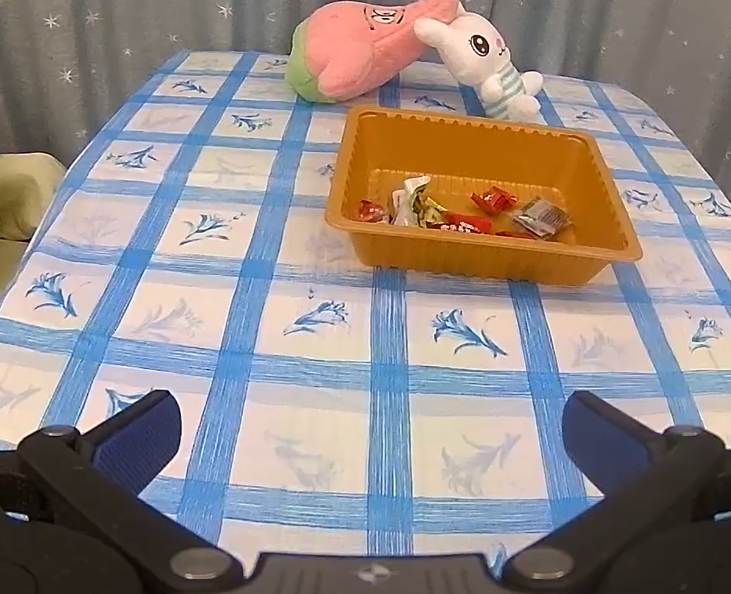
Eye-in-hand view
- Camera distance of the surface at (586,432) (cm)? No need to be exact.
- 12 cm.
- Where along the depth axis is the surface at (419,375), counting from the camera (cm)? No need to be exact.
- 43 cm.
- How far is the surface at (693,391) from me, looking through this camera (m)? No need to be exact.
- 0.43 m.
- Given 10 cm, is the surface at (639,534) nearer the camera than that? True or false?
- True.
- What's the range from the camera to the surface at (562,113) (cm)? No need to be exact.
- 80 cm.
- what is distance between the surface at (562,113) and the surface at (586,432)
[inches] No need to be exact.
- 31 in.
